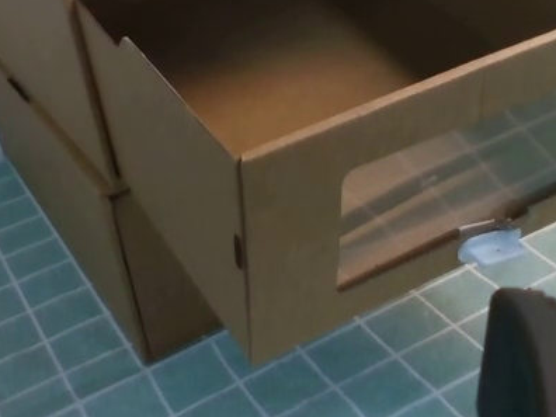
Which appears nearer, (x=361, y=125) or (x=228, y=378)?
(x=361, y=125)

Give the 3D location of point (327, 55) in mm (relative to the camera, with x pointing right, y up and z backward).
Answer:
(34, 105, -583)

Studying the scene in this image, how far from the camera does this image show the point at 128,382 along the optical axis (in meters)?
0.564

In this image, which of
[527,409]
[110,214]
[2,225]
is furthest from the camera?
[2,225]

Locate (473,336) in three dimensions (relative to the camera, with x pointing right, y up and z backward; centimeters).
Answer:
(12.7, -8.3, -57.3)

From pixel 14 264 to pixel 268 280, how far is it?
366 mm

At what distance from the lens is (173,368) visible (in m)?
0.571

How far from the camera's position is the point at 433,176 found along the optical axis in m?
0.434

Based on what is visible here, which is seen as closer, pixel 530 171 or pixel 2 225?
pixel 530 171

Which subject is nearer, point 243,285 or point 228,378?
point 243,285

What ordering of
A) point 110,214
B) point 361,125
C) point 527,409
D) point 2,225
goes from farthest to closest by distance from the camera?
1. point 2,225
2. point 110,214
3. point 361,125
4. point 527,409

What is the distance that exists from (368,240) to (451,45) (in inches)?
8.24

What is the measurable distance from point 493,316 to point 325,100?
438mm

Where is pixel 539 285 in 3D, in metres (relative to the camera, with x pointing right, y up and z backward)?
(0.181, -0.053, -0.612)

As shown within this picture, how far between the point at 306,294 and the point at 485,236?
0.118 metres

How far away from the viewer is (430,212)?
1.461ft

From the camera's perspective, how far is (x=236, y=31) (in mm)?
615

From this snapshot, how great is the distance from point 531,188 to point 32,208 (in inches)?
17.51

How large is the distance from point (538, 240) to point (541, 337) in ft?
1.889

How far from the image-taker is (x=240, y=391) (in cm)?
54.9

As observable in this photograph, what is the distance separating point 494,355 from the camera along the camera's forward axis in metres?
0.114

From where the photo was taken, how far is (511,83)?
1.258ft

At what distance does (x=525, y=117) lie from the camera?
43.8cm
